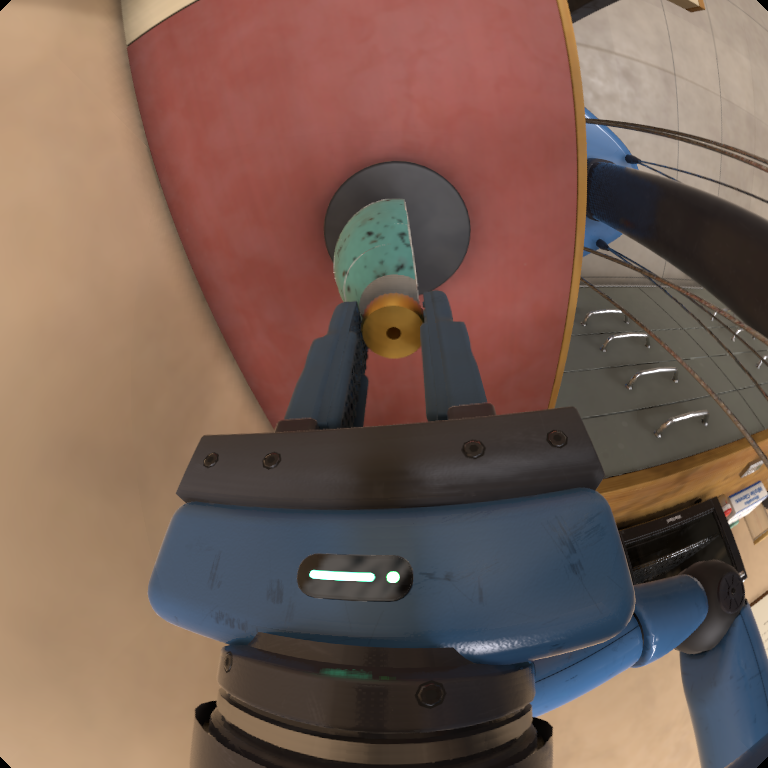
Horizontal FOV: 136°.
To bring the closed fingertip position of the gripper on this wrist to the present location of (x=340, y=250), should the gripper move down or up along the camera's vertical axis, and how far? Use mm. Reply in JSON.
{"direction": "up", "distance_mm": 50}

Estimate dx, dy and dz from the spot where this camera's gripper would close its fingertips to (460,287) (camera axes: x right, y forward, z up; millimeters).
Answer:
(76, 175, 73)

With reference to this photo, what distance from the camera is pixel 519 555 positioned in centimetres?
4.3

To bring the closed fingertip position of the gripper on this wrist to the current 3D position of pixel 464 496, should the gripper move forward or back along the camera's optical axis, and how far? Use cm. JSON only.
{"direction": "back", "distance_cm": 9.7}

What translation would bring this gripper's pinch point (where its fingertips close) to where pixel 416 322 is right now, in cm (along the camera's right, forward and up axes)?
(0.9, -1.2, -0.3)

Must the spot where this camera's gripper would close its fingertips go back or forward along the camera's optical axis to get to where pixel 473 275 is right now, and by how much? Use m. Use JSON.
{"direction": "forward", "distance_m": 0.165}

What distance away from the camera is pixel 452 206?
24.9cm

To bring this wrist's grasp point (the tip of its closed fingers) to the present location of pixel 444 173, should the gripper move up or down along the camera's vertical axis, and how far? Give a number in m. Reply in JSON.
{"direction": "up", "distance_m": 0.163}

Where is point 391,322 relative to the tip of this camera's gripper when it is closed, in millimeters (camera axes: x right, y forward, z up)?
(-1, -11, -3)

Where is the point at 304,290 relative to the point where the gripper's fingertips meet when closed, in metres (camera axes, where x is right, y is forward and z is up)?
(-0.092, 0.185, 0.073)

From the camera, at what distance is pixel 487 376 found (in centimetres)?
40.4

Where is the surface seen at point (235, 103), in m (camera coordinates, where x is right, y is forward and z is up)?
(-0.139, 0.198, 0.262)

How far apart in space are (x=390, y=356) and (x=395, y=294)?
29 millimetres

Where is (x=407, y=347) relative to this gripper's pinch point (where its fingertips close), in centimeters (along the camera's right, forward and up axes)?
(0.6, -0.3, -1.3)

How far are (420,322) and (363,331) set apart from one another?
2.6 cm

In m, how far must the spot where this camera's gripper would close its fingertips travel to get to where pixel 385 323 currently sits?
0.012

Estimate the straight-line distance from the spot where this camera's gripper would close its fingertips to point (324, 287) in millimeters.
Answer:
208

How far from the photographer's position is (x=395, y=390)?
42.7cm

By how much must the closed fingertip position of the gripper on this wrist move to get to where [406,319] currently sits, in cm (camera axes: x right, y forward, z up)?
(0.5, -1.3, -0.1)

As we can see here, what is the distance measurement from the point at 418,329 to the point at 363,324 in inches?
0.96
